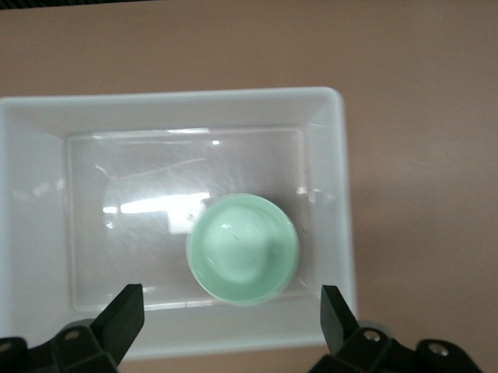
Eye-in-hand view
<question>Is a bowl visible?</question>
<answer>yep</answer>
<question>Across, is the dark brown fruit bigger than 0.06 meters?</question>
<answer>dark brown fruit not visible</answer>
